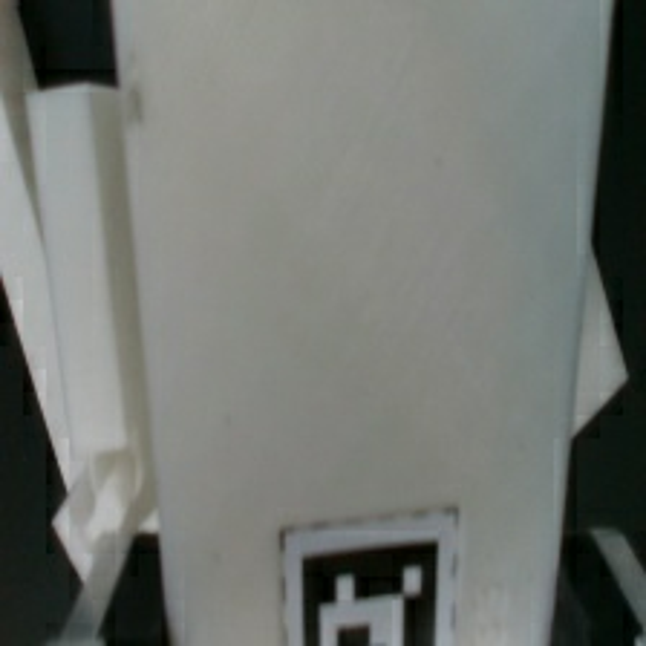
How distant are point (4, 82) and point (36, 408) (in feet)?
0.312

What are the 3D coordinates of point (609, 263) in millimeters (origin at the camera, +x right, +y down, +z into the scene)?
(151, -16, 244)

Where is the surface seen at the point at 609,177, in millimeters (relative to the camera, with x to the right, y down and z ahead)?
(146, -41, 237)

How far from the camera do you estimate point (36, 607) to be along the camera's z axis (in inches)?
9.96

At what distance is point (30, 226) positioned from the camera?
0.200 metres

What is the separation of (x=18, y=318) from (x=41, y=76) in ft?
0.212

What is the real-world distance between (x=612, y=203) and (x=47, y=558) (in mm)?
321

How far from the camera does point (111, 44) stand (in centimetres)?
21.5

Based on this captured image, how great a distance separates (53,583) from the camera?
0.825ft

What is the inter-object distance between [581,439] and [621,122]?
0.325 feet

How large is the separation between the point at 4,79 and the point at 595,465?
0.316 metres

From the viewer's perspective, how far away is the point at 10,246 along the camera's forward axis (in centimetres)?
20.1

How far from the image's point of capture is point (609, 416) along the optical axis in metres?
0.258

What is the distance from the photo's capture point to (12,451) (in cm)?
23.9

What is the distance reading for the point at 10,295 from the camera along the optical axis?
0.204m

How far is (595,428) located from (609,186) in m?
0.077

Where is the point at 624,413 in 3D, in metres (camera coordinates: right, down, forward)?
(0.168, 0.031, 0.259)

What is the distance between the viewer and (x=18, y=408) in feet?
0.772
